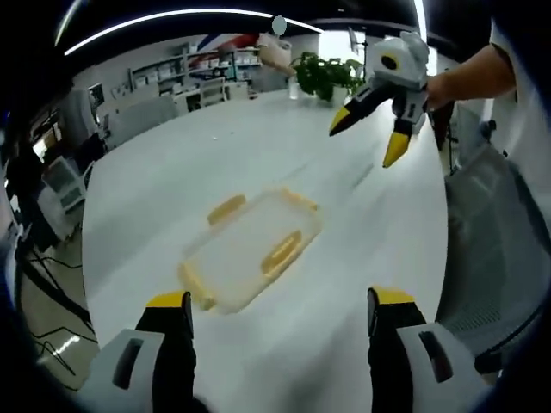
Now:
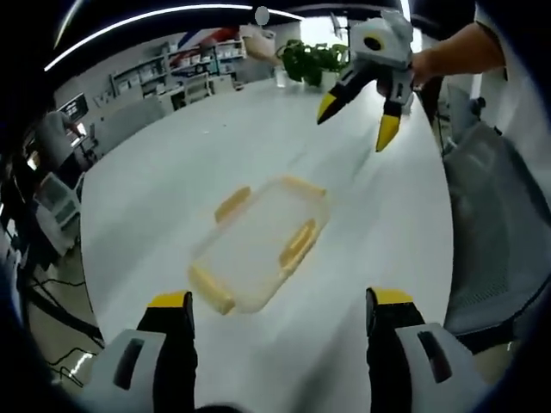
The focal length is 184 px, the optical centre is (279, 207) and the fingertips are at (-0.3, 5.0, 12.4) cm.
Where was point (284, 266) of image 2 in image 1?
[266, 273]
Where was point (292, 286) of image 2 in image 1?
[273, 292]
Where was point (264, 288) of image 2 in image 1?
[246, 291]
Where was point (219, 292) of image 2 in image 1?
[203, 290]
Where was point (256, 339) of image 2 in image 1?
[233, 338]
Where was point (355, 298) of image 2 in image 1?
[342, 307]
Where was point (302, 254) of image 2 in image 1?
[285, 264]
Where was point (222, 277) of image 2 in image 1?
[208, 277]
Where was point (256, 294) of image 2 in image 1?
[237, 296]
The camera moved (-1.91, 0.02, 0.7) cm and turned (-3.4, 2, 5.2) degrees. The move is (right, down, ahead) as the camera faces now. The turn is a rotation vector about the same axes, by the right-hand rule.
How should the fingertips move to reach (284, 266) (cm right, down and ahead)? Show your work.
Match in image 1: (266, 273)
Lens distortion: small
Without the rotation = (266, 273) rotated by (3.4, -2, -5.2) degrees = (265, 262)
Parallax in x = 265 − 284 = -19 px
Pixels from centre = 265 − 279 = -14 px
Depth = (focal length × move right − pixels from centre × move ahead) / parallax = (184 × (-1.91) − (-14) × 0.7) / (-19) = (-351.44 − (-9.8)) / (-19) = -341.64 / (-19) = 18.0 cm
Right of the camera ≈ 0.5 cm
Down from the camera ≈ 6.0 cm
From the fingertips = (right, down, depth) − fingertips = (0.5, 6.0, 18.0) − (-0.3, 5.0, 12.4) = (0.8, 1.0, 5.6) cm
Between the fingers? no
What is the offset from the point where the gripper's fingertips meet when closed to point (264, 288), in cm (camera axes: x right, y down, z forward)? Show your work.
Match in image 1: (246, 291)
Lens distortion: too large to triangulate
Depth by eye ≈ 17.7 cm
Right of the camera ≈ -1.6 cm
Down from the camera ≈ 8.4 cm
From the fingertips = (right, down, depth) − fingertips = (-1.6, 8.4, 17.7) − (-0.3, 5.0, 12.4) = (-1.3, 3.4, 5.3) cm
Between the fingers? no
